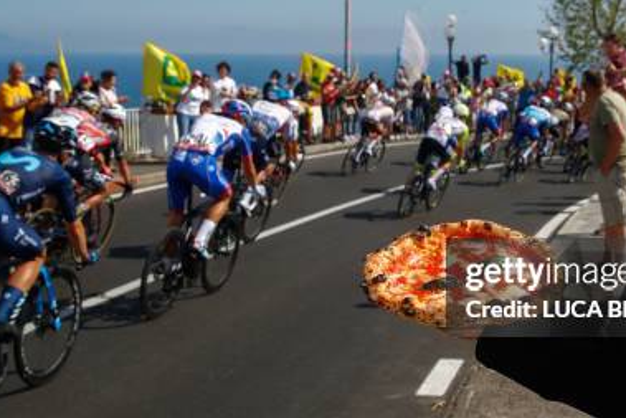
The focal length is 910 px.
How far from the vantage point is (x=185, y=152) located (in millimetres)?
8511

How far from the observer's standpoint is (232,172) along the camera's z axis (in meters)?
10.3

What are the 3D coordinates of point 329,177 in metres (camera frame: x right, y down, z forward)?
(0.33, -0.62, 17.88)

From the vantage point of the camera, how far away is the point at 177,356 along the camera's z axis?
700 centimetres

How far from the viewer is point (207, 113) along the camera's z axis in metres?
9.50

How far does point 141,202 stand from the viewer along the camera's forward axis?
568 inches

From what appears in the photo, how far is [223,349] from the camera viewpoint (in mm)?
7151

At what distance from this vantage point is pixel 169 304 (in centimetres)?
821

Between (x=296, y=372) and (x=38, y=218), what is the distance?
2.78 meters

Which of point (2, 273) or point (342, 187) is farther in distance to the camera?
point (342, 187)

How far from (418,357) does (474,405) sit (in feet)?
4.32

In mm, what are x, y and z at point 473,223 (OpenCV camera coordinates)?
(326, 30, 1846)

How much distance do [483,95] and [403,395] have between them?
65.3 feet

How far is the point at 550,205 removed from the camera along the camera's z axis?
15006mm

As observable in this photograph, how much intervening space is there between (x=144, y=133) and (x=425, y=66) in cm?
1123

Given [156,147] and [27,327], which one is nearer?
[27,327]

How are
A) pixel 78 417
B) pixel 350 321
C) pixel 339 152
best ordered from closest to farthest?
pixel 78 417, pixel 350 321, pixel 339 152

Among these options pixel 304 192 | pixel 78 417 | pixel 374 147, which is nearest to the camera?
pixel 78 417

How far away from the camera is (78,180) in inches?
364

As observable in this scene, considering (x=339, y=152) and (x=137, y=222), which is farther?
(x=339, y=152)

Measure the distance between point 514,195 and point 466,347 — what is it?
9.47 metres

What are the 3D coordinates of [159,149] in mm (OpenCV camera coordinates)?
(-3244, -1262, 19419)

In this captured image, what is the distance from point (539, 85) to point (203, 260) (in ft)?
74.8
